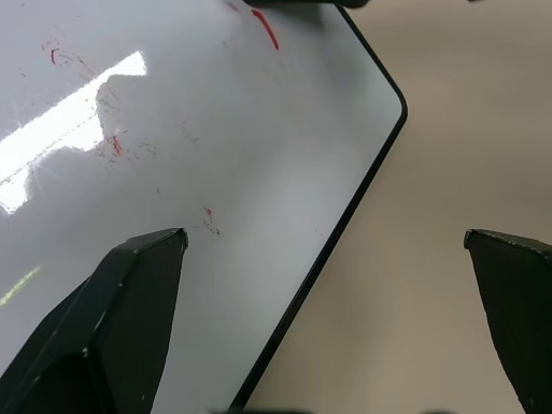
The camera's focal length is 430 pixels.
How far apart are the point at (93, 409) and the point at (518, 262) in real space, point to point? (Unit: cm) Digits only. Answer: 7.9
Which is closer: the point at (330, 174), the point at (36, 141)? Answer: point at (36, 141)
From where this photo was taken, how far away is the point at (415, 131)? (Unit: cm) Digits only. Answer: 23.5
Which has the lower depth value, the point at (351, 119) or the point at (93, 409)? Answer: point at (93, 409)
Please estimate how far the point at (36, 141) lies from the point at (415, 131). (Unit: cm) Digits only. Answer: 18.7
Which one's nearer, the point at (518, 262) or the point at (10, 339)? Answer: point at (518, 262)
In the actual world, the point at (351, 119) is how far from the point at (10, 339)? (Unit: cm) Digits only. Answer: 15.9
